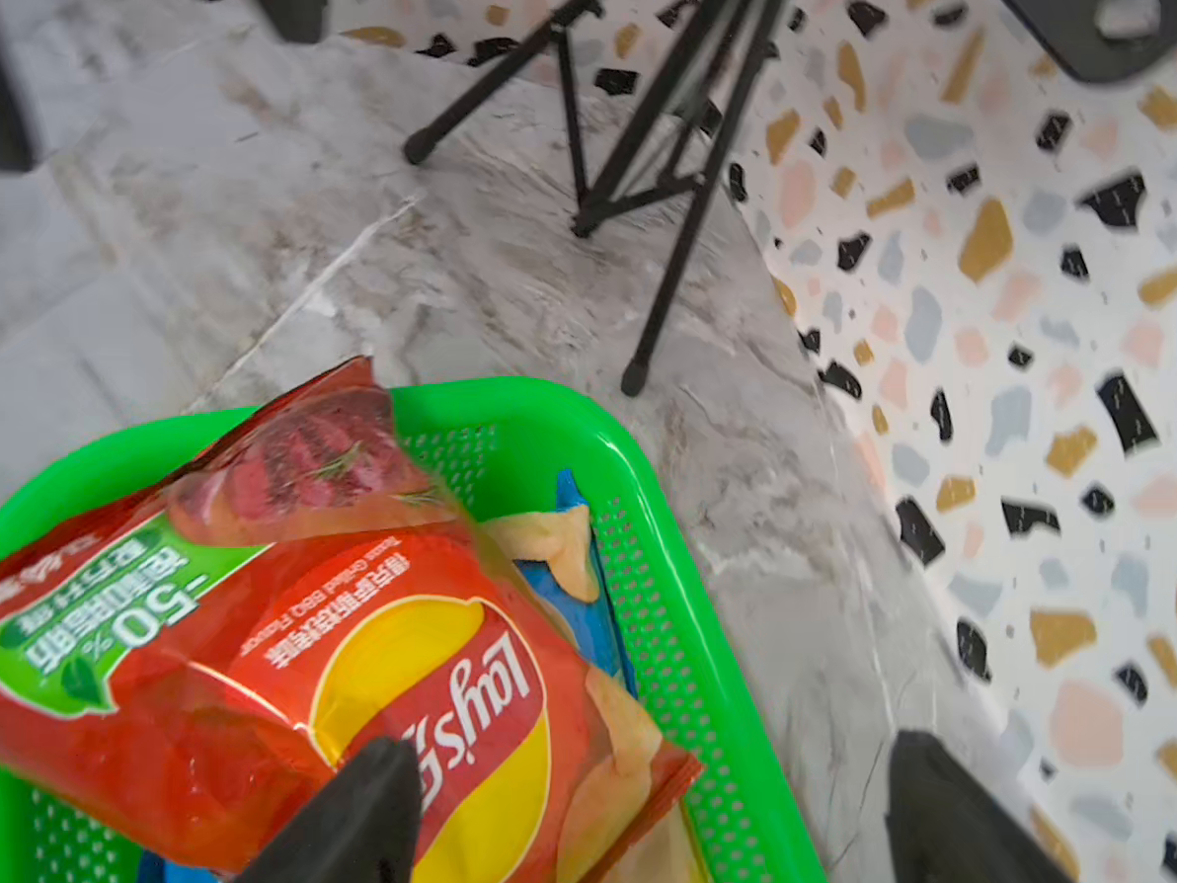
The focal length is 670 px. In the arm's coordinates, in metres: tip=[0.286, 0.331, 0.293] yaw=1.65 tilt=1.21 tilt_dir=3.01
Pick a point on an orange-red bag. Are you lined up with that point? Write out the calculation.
Orange-red bag: at (283, 607)
Going straight down, the gripper lands at: (436, 860)
Error right in the picture ≈ -0.054 m
Error up in the picture ≈ 0.050 m
Picture right, in the arm's axes = (cos(yaw), sin(yaw)) = (cos(1.65), sin(1.65)) = (-0.079, 0.997)
Picture up, in the arm's axes = (-sin(yaw), cos(yaw)) = (-0.997, -0.079)
Move = error right × picture right + error up × picture up = -0.054 × (-0.079, 0.997) + 0.050 × (-0.997, -0.079) = (-0.046, -0.058) m
Goal = tip + move = (0.286, 0.331) + (-0.046, -0.058) = (0.240, 0.273) m
Length of the move = √((-0.046)² + (-0.058)²) = 0.074 m
Lined up (within 0.02 m)? 0.074 ≥ 0.02, so no
